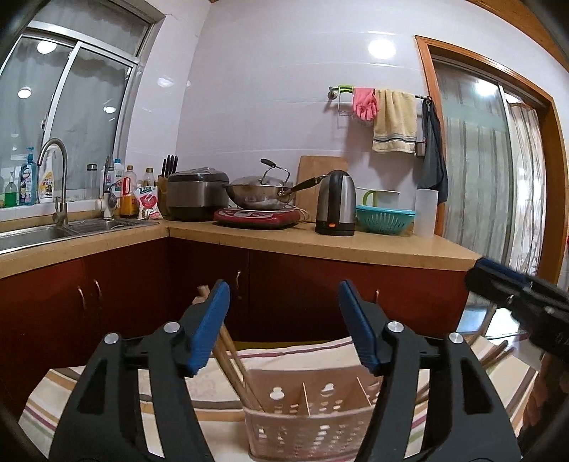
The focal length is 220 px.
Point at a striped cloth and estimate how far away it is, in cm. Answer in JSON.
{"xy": [216, 401], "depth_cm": 26.2}
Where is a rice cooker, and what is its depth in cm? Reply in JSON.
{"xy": [196, 193], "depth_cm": 89.1}
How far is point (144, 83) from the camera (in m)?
0.981
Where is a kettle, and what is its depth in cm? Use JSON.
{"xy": [336, 196], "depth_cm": 72.6}
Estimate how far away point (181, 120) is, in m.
1.387
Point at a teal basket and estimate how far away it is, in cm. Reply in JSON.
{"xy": [378, 220], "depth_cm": 83.8}
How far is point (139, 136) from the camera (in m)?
1.079
